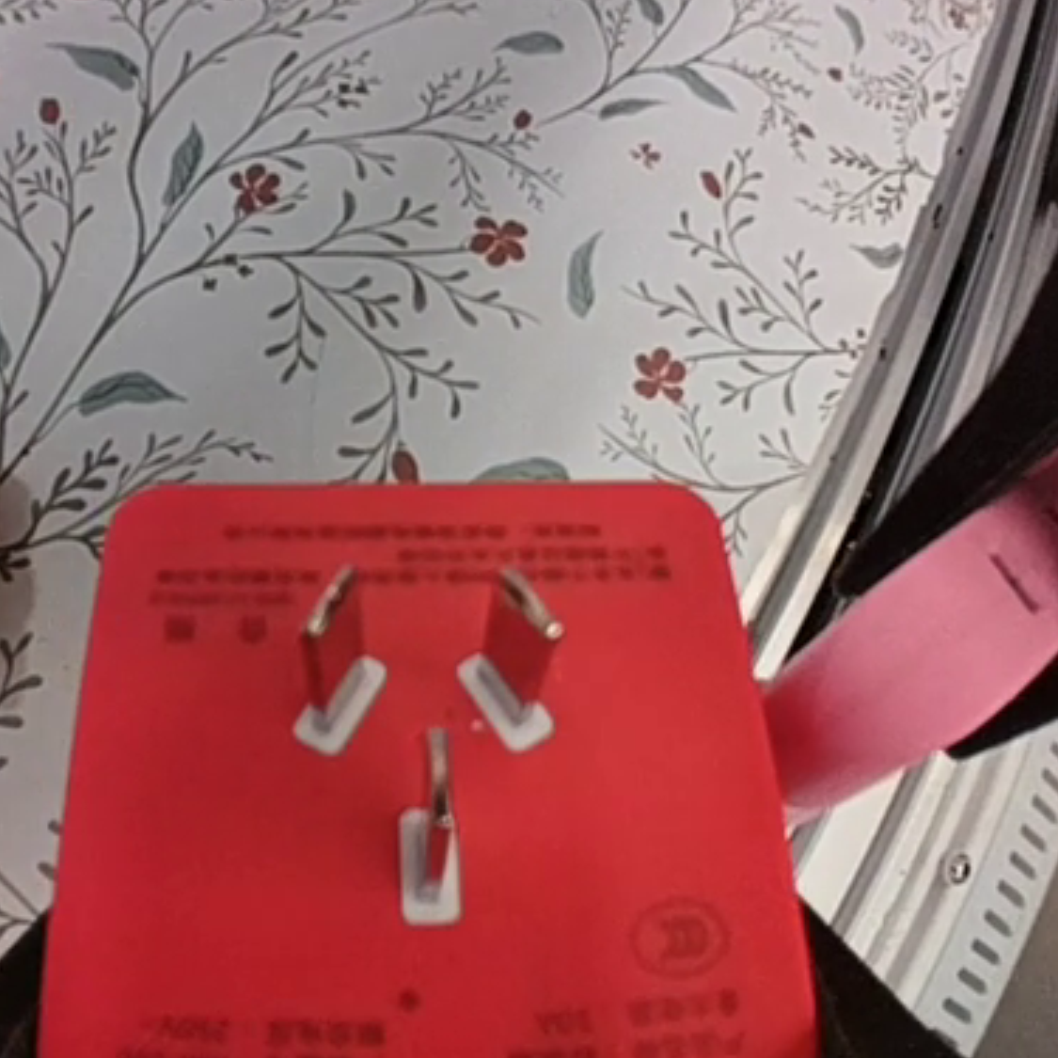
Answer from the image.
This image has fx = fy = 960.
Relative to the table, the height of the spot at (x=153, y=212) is 0.00 meters.
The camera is 0.24 meters above the table.
